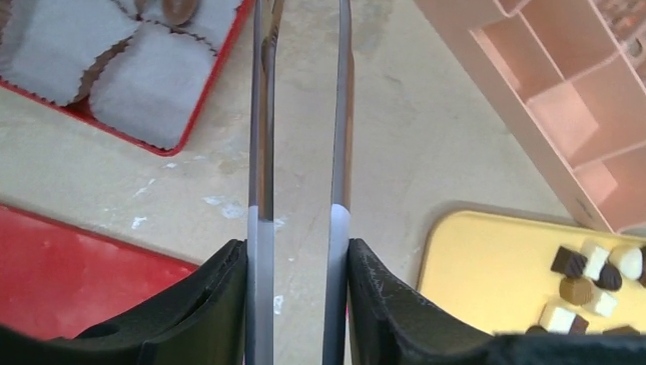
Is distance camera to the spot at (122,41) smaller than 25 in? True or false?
true
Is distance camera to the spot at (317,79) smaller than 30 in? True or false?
true
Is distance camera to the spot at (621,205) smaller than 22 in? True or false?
true
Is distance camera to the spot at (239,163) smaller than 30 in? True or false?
true
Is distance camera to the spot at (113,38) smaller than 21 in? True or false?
true
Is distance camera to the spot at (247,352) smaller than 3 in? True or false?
false
